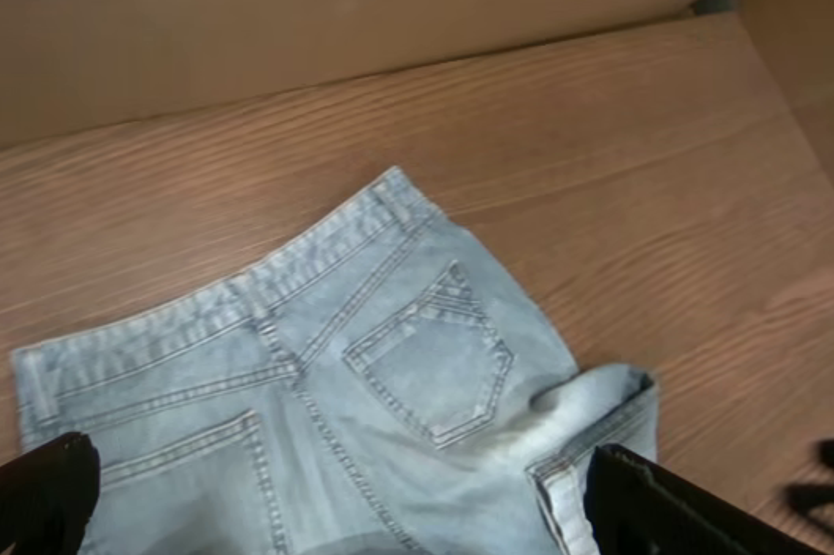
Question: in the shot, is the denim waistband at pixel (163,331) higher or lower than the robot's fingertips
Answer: Higher.

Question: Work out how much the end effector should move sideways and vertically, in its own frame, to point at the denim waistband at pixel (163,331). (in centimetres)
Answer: 13.6 centimeters left and 13.0 centimeters down.

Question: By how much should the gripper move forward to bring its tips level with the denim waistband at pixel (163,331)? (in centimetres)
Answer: ~25.5 centimeters.

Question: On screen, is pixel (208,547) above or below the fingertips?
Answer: Below.

